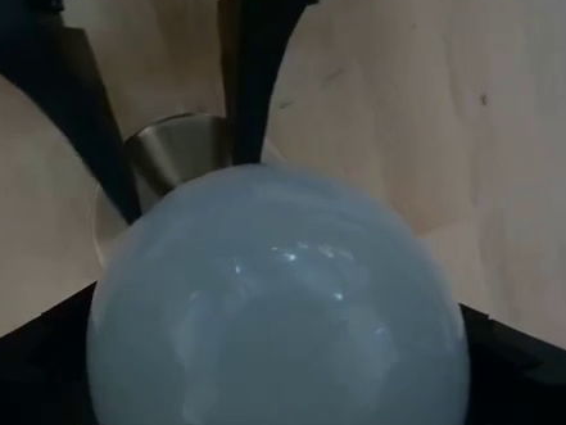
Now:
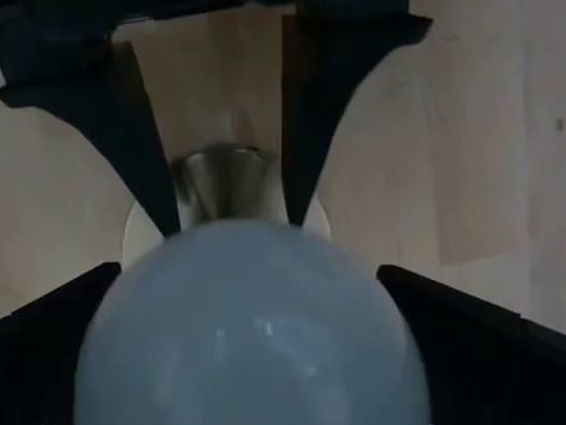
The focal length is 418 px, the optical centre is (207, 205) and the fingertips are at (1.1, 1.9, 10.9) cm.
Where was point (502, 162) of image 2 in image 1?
[439, 139]
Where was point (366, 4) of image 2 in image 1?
out of view
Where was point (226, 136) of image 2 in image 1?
[176, 114]
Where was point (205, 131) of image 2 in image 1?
[156, 110]
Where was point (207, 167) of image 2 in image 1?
[159, 138]
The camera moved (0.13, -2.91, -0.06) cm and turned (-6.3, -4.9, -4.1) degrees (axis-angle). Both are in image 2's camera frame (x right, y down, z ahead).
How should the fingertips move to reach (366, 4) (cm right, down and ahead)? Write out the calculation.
In image 1: out of view, so can't triangulate
Depth: about 10.7 cm
Right of the camera = (x - centre x) * depth / focal length = (366 - 207) * 10.7 / 418 = 4.1 cm
Down from the camera = (y - centre y) * depth / focal length = (4 - 205) * 10.7 / 418 = -5.1 cm
Offset = (right, down, depth) - fingertips = (4.1, -5.1, 10.7) - (1.1, 1.9, 10.9) = (3.0, -7.0, -0.2) cm
Between the fingers? no
